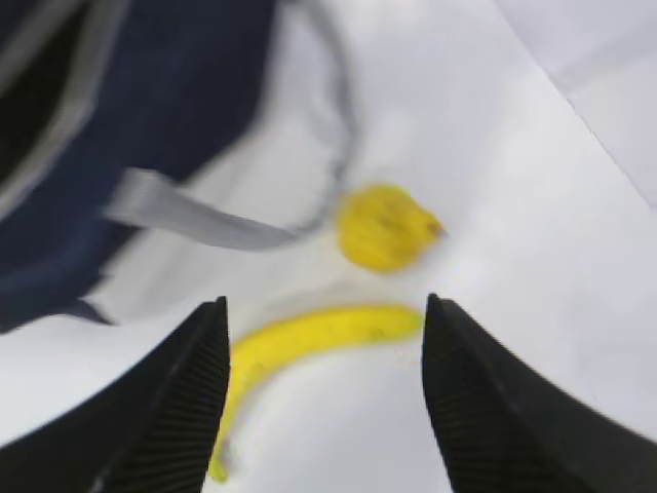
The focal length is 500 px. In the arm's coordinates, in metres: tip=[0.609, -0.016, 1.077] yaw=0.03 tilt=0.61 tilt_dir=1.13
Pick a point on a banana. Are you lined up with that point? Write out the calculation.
Banana: at (319, 333)
Where the gripper would land if it went straight down: (210, 301)
Offset right in the picture ≈ 0.081 m
Offset up in the picture ≈ -0.025 m
Picture right, in the arm's axes = (cos(yaw), sin(yaw)) = (cos(0.03), sin(0.03)) = (1.000, 0.030)
Picture up, in the arm's axes = (-sin(yaw), cos(yaw)) = (-0.030, 1.000)
Move = offset right × picture right + offset up × picture up = 0.081 × (1.000, 0.030) + (-0.025) × (-0.030, 1.000) = (0.082, -0.023) m
Goal = tip + move = (0.609, -0.016) + (0.082, -0.023) = (0.691, -0.039) m
Length of the move = √(0.082² + (-0.023)²) = 0.085 m
Lined up (within 0.02 m)? 0.085 ≥ 0.02, so no
